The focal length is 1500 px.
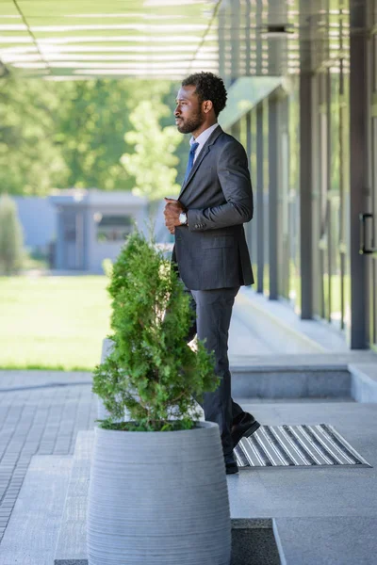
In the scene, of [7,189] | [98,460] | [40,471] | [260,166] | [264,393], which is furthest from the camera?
[7,189]

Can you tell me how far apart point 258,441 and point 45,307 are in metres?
27.8

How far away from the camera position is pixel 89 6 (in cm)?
1409

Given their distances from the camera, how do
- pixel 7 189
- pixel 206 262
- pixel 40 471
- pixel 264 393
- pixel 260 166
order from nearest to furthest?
pixel 206 262
pixel 40 471
pixel 264 393
pixel 260 166
pixel 7 189

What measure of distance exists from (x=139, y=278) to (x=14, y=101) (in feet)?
203

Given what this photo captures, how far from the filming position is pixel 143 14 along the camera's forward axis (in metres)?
14.8

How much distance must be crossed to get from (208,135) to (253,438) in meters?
2.53

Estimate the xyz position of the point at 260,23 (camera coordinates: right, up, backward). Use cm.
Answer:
(73, 265, -1532)

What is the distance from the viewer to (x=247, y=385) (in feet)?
43.8

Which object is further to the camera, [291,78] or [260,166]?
[260,166]

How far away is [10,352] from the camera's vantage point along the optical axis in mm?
22862

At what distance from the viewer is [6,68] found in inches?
776

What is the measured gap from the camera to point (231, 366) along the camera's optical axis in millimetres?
13303

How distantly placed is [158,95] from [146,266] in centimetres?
7155

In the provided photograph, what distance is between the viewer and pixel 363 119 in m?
15.8

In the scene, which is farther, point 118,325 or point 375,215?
point 375,215

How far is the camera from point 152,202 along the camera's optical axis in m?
63.2

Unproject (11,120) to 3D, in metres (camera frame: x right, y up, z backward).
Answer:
(-7.93, 7.29, -67.43)

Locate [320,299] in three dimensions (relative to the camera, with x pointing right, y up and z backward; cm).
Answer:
(182, -24, -2061)

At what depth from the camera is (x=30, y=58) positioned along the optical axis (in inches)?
733

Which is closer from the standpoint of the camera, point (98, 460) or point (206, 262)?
point (98, 460)

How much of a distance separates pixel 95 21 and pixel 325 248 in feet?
19.9

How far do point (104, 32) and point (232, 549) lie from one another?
10582mm
